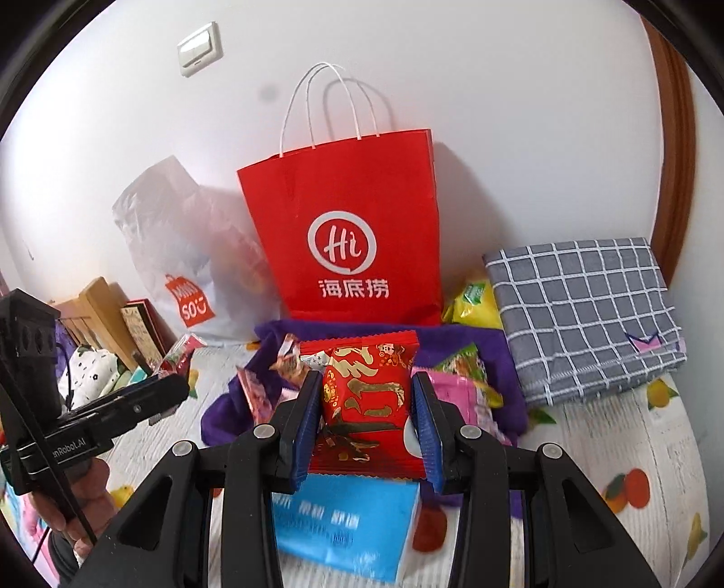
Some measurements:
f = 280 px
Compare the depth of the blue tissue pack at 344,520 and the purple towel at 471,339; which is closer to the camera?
The blue tissue pack, by the look of it.
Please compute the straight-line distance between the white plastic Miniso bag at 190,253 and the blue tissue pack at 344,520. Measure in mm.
Close to 356 millimeters.
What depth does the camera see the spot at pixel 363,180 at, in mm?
I'd say 270 millimeters.
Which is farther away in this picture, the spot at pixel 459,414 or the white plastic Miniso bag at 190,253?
I think the white plastic Miniso bag at 190,253.
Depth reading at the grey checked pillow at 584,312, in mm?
Depth: 300 millimeters.
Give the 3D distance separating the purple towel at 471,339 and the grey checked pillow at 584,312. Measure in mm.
~174 millimeters
